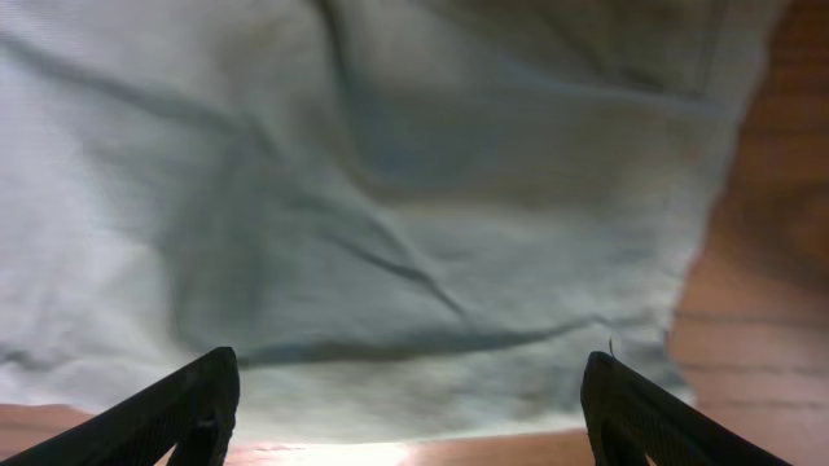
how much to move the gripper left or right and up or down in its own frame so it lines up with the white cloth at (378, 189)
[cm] Left by 1.1cm, then up by 2.5cm.
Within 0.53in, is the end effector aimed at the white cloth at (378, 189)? Nope.
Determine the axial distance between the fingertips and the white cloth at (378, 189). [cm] 6.2cm.
